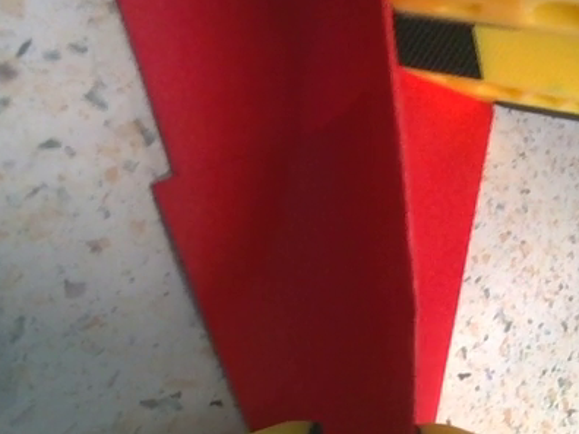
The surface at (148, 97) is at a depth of 3.9 inches.
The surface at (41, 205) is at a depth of 3.5 inches.
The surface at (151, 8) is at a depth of 3.9 inches.
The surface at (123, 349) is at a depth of 3.6 inches.
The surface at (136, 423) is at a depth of 3.5 inches.
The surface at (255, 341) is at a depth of 3.9 inches.
